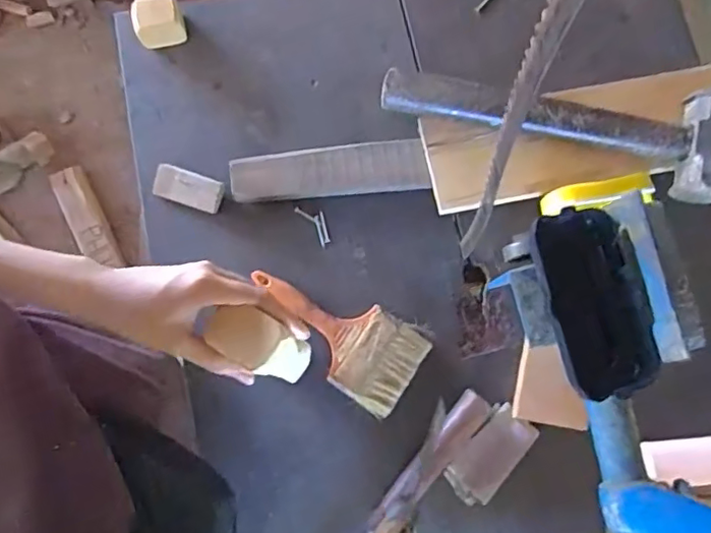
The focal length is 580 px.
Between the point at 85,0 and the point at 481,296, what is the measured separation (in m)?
1.301

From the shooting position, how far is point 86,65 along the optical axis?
144.8 centimetres

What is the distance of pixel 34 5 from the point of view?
1.433 meters

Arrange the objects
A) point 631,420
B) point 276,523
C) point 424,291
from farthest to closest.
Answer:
point 424,291 → point 276,523 → point 631,420

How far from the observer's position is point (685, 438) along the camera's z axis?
1.872 feet

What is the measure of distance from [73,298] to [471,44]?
0.517 m

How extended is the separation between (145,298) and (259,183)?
226 mm

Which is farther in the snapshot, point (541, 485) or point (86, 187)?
point (86, 187)

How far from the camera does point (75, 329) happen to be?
0.470m

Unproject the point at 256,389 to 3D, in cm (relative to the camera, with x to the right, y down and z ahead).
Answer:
(-9.7, 12.1, 57.6)

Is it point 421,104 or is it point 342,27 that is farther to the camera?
point 342,27

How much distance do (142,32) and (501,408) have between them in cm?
54.2

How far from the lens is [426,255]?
61.6 centimetres

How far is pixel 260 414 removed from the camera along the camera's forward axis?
0.575 meters

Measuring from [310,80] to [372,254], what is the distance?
0.208 meters

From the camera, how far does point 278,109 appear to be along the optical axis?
2.122 ft

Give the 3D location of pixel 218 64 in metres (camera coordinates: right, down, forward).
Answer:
(-0.154, -0.227, 0.654)

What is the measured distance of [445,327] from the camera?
0.601 m

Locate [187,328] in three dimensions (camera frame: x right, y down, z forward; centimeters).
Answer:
(-12.1, 4.5, 42.3)

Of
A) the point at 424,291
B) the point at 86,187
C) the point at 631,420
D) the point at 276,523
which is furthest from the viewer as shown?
the point at 86,187

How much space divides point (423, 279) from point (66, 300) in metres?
0.341

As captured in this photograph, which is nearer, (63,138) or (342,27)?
(342,27)

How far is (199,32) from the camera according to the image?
0.656 metres
